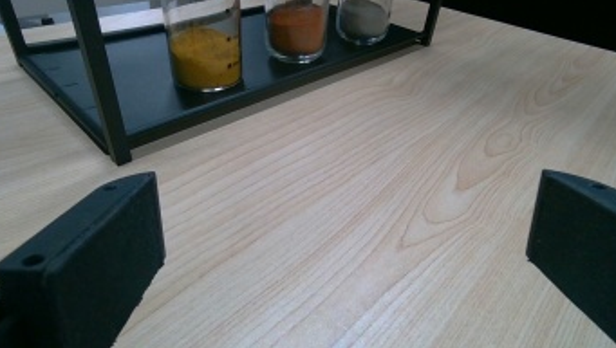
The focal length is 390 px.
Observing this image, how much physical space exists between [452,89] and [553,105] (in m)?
0.10

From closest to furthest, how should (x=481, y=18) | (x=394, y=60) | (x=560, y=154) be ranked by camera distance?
(x=560, y=154) → (x=394, y=60) → (x=481, y=18)

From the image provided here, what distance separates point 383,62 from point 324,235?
0.28 meters

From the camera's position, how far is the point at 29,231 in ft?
0.67

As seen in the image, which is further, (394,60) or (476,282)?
(394,60)

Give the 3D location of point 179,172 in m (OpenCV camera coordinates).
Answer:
(-0.083, -0.001, 0.253)

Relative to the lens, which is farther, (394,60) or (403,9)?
(403,9)

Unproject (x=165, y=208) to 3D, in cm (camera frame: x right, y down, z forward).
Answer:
(-8.3, 2.0, 22.7)

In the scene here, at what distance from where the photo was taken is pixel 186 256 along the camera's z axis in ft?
0.66

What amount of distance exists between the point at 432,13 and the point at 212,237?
1.286ft

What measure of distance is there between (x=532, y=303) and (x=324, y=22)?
0.966 feet

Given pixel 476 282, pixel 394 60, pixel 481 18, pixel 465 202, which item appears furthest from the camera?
pixel 481 18

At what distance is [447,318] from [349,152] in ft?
0.44

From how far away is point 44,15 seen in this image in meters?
1.40

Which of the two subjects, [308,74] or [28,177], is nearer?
[28,177]

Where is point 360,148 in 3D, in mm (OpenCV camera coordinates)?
(39, -19, 291)

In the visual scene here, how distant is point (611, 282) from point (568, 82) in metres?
0.44

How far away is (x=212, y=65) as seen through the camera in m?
0.31

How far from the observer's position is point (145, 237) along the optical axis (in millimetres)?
86

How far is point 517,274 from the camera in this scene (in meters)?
0.21

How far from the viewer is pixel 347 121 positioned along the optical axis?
0.32 meters

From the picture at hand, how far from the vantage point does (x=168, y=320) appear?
173 mm

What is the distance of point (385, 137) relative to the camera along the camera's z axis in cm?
30.6
